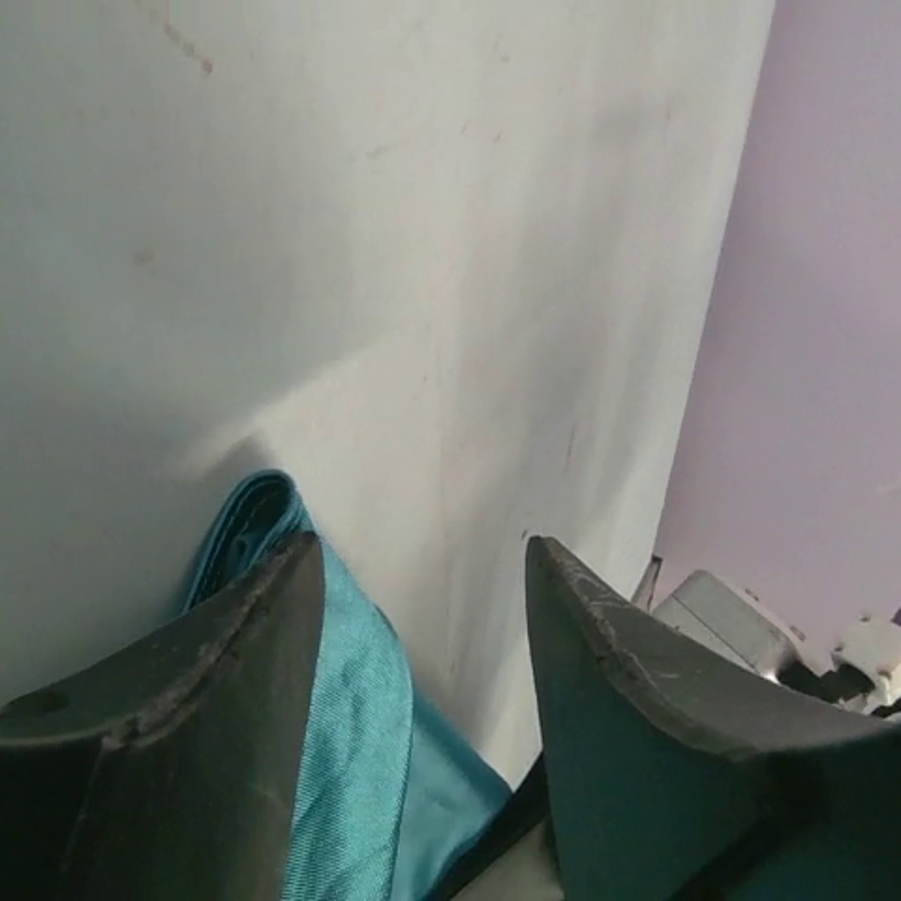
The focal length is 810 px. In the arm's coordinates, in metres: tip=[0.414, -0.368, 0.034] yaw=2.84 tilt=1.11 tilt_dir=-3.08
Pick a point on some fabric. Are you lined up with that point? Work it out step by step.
Fabric: pixel (400, 789)
Going straight down, the gripper lands at: (310, 517)
Gap right in the image ≈ 0.004 m
Gap up in the image ≈ -0.081 m
Image right, in the arm's axes = (cos(yaw), sin(yaw)) = (cos(2.84), sin(2.84)) = (-0.955, 0.297)
Image up, in the arm's axes = (-sin(yaw), cos(yaw)) = (-0.297, -0.955)
Move = gap right × image right + gap up × image up = 0.004 × (-0.955, 0.297) + (-0.081) × (-0.297, -0.955) = (0.020, 0.079) m
New position = tip + move = (0.414, -0.368) + (0.020, 0.079) = (0.434, -0.289) m
Distance to move = √(0.020² + 0.079²) = 0.081 m
Lined up (within 0.02 m)? 0.081 ≥ 0.02, so no
